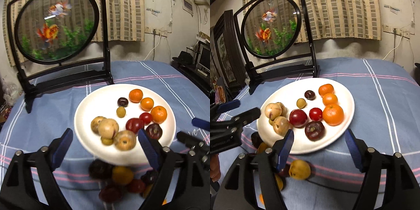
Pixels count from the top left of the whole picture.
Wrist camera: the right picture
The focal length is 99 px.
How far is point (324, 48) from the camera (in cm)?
88.4
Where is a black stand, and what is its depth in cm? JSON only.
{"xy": [271, 27], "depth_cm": 26.3}
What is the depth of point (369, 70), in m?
0.346
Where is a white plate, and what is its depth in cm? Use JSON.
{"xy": [289, 93], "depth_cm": 31.8}
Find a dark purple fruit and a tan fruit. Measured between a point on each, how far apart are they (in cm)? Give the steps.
Dark purple fruit: pixel (315, 131), depth ≈ 18.7 cm
Tan fruit: pixel (273, 111), depth ≈ 20.1 cm
Difference in the image plane ≈ 10.0 cm
Depth difference = 20.1 - 18.7 = 1.4 cm
Straight-line distance = √(difference in the image plane² + depth difference²) = √(10.0² + 1.4²) = 10.1 cm
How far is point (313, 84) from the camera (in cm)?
32.0
